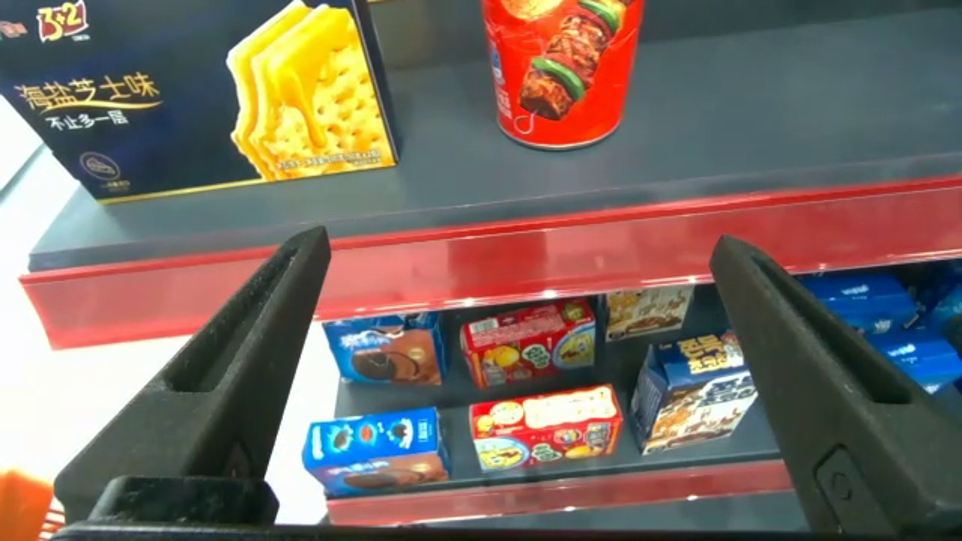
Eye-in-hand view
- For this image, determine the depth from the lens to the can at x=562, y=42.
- The can at x=562, y=42 is at a depth of 8.0 inches.
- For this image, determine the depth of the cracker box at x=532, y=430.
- The cracker box at x=532, y=430 is at a depth of 18.5 inches.
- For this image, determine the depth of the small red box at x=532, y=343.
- The small red box at x=532, y=343 is at a depth of 20.9 inches.
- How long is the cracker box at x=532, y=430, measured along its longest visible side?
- Measured end to end, the cracker box at x=532, y=430 is approximately 5.6 inches.
